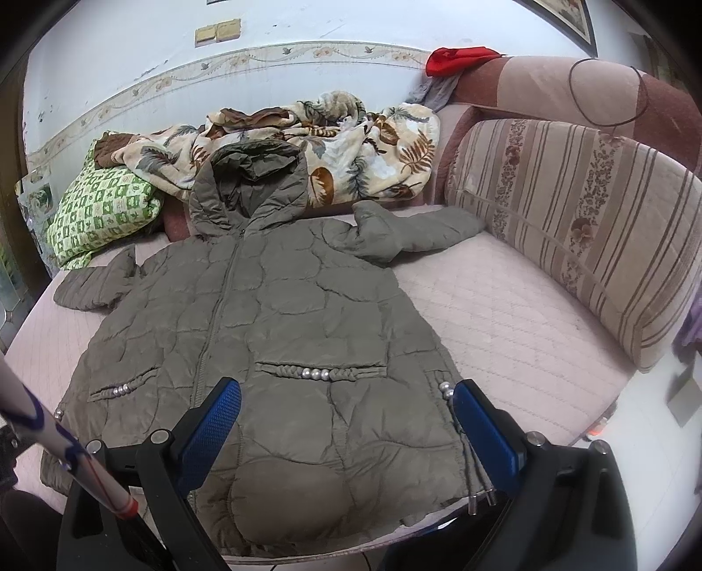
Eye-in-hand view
[INFO] depth to point (x=284, y=319): 33 cm
[INFO] point (x=429, y=117) camera distance: 68 cm
[INFO] point (x=470, y=471) z distance from camera: 17 cm
[INFO] more distant of point (x=194, y=309) / point (x=488, y=113): Point (x=488, y=113)
[INFO] measured depth of point (x=455, y=110): 66 cm
[INFO] 3D dist point (x=470, y=471) to point (x=284, y=319): 27 cm
